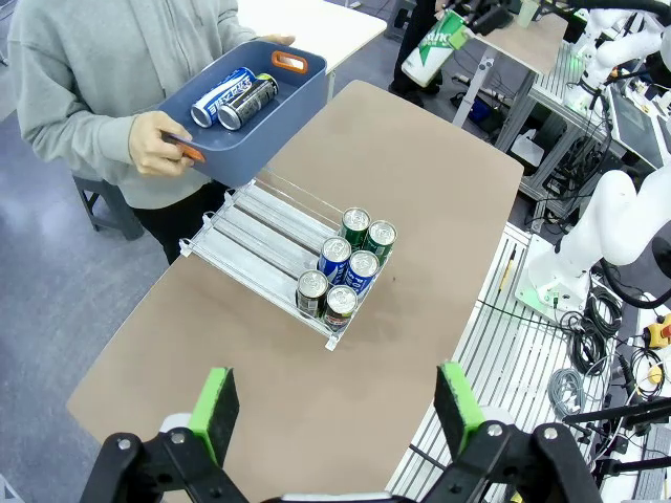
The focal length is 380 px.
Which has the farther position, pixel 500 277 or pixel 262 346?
pixel 500 277

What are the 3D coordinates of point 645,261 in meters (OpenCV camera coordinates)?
(2.279, 0.055, 2.137)

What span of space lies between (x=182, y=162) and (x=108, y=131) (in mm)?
137

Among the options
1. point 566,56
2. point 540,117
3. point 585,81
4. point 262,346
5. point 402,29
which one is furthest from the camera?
point 402,29

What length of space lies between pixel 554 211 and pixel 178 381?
2.22 m

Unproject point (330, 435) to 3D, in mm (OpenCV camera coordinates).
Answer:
(-13, 329, 632)

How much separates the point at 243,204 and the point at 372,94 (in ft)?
1.83

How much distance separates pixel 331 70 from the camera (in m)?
1.16

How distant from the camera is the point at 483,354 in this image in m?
0.88

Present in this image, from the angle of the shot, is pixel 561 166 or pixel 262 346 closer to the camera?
pixel 262 346

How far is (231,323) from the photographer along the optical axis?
0.71m

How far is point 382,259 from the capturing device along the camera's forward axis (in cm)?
73.4

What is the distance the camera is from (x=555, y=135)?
2127mm

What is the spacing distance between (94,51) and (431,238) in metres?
0.79

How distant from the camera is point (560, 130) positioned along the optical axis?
2107 mm

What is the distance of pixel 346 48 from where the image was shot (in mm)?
1210

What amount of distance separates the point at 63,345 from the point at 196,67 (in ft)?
4.91

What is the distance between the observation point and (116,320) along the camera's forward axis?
1.51 m

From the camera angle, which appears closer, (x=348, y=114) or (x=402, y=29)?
(x=348, y=114)

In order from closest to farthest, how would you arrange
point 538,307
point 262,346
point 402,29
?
point 262,346, point 538,307, point 402,29

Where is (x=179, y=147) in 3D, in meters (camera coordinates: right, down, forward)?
(-0.246, -0.166, 0.536)

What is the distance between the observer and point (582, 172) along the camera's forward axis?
2008 millimetres

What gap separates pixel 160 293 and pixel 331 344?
36.3 centimetres
